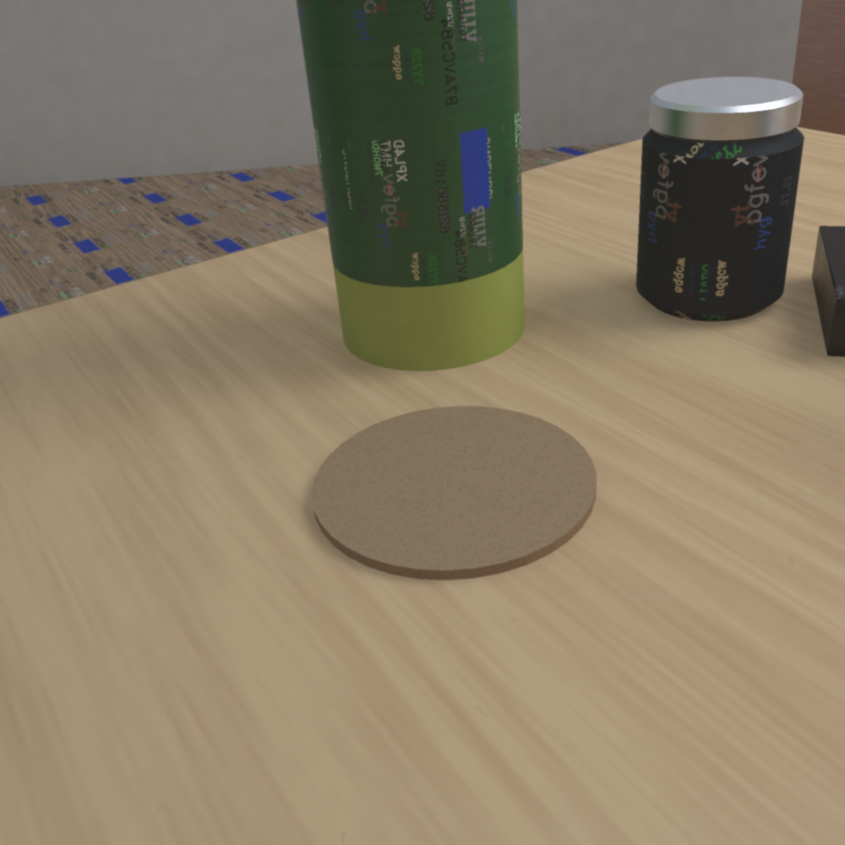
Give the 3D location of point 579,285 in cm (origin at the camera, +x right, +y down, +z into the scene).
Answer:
(8.1, -7.1, 47.0)

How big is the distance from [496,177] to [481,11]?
0.063 meters

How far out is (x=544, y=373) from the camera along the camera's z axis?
0.391 m

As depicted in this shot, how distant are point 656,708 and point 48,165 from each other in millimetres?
3706

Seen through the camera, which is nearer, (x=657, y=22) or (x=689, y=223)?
(x=689, y=223)

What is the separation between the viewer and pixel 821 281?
417 mm

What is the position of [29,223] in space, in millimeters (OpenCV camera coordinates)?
(-1324, -671, 3062)

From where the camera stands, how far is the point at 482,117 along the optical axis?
1.163 ft

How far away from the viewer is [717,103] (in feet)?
1.237

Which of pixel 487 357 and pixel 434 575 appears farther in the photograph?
pixel 487 357

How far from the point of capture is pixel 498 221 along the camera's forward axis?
381 millimetres

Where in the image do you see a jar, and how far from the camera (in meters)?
(718, 196), 0.386 meters

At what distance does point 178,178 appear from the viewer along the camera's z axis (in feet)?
11.156

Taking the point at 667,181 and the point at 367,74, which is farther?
the point at 667,181

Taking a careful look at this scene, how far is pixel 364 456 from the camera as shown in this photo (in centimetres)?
33.9

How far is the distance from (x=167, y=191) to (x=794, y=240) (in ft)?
10.077

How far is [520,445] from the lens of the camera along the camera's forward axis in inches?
13.26

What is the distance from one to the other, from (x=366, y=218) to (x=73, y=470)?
0.154 meters
